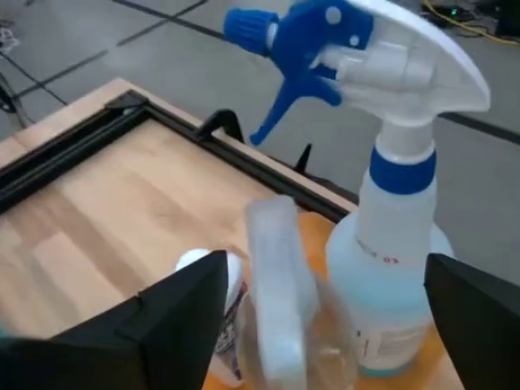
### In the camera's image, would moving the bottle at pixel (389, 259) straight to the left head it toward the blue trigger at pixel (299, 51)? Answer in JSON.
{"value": "yes"}

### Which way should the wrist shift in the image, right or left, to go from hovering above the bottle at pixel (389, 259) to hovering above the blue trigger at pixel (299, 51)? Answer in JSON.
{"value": "left"}

